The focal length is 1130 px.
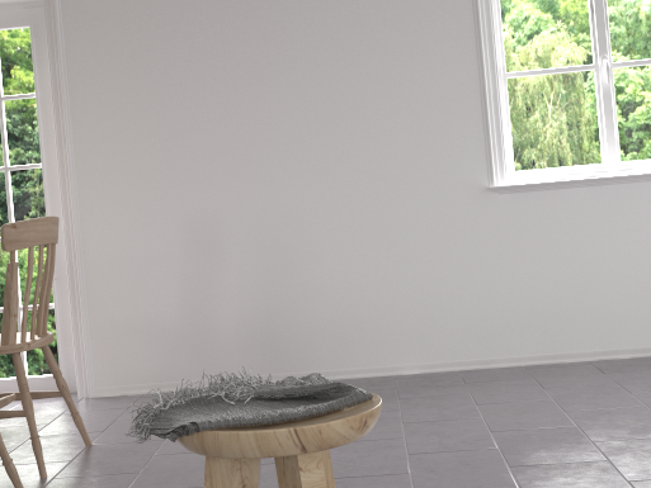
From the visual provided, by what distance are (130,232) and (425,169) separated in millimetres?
1462

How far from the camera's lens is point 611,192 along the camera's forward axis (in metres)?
5.36

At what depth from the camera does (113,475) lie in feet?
12.6

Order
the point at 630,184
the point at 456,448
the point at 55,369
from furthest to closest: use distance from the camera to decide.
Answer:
1. the point at 630,184
2. the point at 55,369
3. the point at 456,448

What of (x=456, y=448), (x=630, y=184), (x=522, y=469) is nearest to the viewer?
(x=522, y=469)

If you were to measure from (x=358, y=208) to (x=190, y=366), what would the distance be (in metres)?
1.12

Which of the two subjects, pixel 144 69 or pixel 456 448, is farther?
pixel 144 69

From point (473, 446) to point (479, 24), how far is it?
228 centimetres

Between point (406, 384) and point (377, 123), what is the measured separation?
4.07 feet

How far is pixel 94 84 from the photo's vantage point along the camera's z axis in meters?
5.42

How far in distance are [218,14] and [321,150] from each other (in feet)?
2.71

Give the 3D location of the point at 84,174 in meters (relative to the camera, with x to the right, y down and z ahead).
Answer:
(-1.18, -0.34, 5.44)

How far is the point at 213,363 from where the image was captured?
5.47m

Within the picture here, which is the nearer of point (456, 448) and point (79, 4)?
point (456, 448)

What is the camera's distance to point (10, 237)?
389 centimetres

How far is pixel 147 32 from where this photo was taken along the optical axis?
5.40 metres

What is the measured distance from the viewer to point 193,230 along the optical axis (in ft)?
17.8

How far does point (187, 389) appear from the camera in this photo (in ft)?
7.59

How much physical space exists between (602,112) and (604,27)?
16.2 inches

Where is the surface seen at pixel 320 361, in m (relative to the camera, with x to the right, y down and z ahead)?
(-0.03, 0.57, 5.45)

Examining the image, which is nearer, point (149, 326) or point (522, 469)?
point (522, 469)

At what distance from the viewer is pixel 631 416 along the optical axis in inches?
163

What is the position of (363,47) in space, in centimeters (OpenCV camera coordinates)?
(18, -94, 537)
